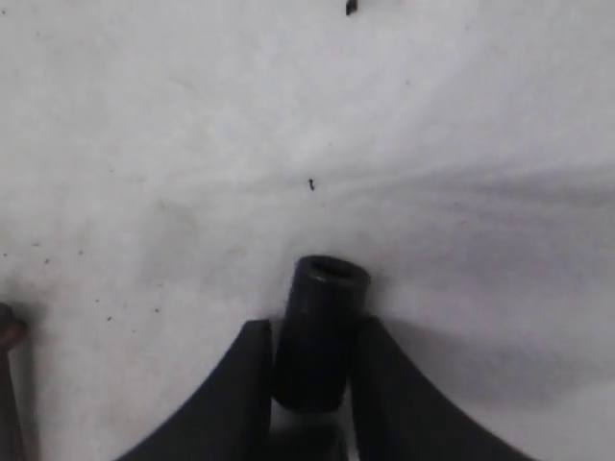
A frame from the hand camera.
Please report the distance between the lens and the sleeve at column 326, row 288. 0.104 metres
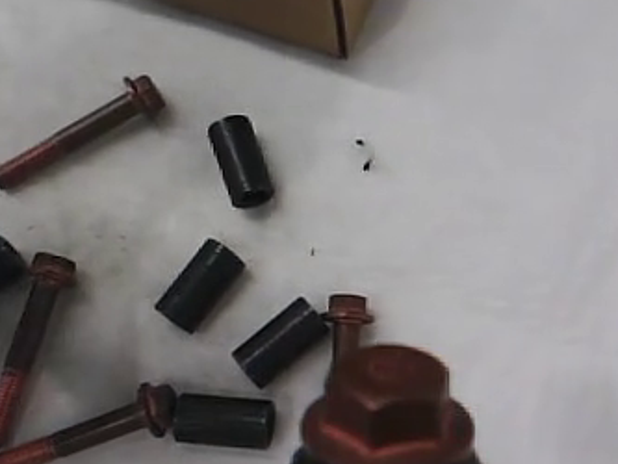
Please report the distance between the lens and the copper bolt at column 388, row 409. 0.095 metres
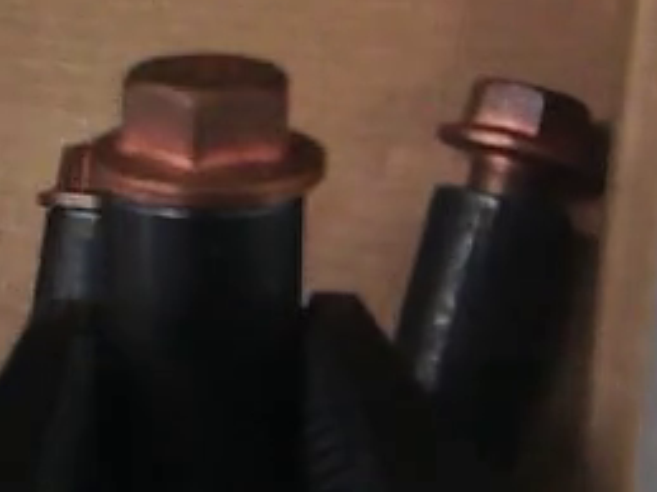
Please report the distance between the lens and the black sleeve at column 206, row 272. 0.103 metres
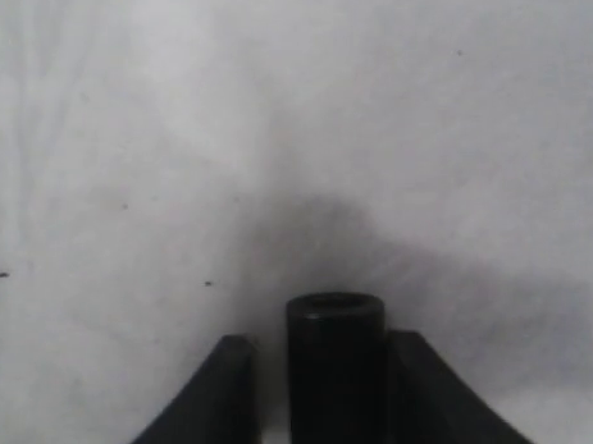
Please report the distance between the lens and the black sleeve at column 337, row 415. 0.111 metres
